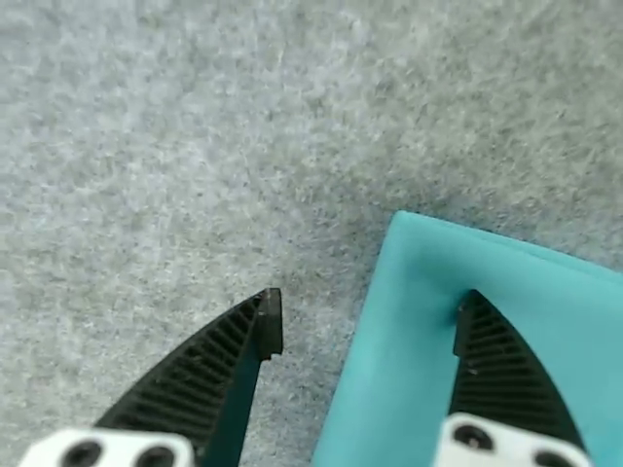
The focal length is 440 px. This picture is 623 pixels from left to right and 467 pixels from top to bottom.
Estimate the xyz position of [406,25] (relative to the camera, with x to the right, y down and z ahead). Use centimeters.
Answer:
(2.5, -4.8, 10.4)

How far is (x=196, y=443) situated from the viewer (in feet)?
0.25

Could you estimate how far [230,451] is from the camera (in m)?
0.09

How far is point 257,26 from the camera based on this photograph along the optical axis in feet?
0.34

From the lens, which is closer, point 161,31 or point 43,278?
point 161,31

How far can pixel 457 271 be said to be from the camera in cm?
12.3

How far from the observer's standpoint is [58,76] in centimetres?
10.7

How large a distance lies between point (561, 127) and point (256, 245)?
0.281 feet

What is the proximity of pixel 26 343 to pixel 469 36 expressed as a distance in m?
0.15

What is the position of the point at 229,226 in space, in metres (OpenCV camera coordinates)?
(-0.020, -0.001, 0.122)

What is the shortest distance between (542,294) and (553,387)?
4.4 cm

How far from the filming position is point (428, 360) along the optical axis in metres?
0.14

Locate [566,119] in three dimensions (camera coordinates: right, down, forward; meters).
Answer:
(0.067, -0.028, 0.113)

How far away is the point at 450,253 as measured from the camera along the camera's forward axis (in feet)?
0.40

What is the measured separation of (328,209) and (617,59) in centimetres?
8.0

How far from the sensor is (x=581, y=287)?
4.87 inches

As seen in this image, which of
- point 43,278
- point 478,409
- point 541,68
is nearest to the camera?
point 478,409

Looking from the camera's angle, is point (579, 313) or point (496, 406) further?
point (579, 313)

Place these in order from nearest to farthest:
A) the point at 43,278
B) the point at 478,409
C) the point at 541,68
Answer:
1. the point at 478,409
2. the point at 541,68
3. the point at 43,278

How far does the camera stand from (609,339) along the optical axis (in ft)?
0.42

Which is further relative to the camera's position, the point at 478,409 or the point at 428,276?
the point at 428,276

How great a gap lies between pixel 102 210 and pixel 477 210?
0.10 meters

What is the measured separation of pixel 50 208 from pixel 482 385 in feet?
0.38
